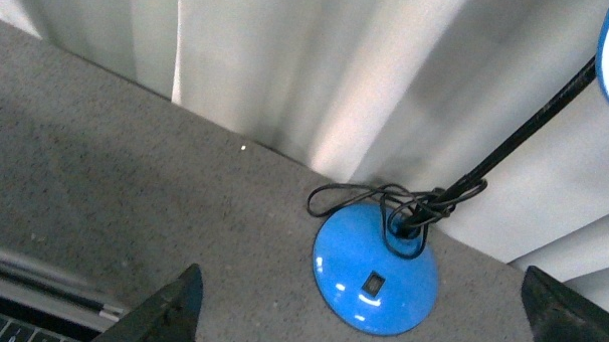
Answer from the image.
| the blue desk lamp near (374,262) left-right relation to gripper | Right |
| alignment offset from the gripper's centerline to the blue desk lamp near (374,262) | 41 mm right and 186 mm down |
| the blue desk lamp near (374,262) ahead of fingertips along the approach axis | 221 mm |
